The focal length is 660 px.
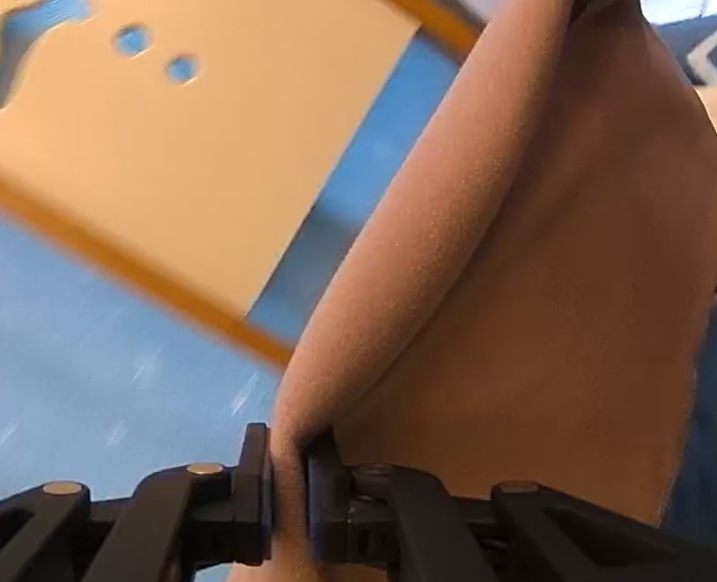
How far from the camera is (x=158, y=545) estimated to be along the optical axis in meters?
0.07

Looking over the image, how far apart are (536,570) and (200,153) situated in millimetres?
510

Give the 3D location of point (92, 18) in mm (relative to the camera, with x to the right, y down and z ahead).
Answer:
(-223, -235, 494)

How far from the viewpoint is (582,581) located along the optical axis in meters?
0.07

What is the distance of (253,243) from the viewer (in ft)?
1.85

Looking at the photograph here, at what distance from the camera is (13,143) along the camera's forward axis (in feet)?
1.60

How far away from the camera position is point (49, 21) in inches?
19.27

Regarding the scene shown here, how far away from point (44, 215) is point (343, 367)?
44.4 centimetres

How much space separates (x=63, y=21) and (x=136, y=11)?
0.07 meters

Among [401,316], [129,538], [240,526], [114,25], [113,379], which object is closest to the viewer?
[129,538]

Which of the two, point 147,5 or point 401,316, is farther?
point 147,5

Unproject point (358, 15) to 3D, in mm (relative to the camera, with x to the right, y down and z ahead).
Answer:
(3, -249, 559)

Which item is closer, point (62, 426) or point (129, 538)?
point (129, 538)

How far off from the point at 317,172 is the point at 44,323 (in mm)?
281

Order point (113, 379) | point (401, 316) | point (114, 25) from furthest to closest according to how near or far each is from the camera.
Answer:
point (113, 379) > point (114, 25) > point (401, 316)

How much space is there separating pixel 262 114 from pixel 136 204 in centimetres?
13.4

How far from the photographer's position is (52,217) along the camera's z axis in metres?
0.49

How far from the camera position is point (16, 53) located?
48.5cm

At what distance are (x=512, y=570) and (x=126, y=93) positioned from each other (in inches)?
20.50

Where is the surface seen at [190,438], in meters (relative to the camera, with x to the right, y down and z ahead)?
(-0.159, 0.142, 0.604)

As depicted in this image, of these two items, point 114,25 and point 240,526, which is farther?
point 114,25

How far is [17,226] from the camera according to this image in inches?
20.89

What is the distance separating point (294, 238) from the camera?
0.64m
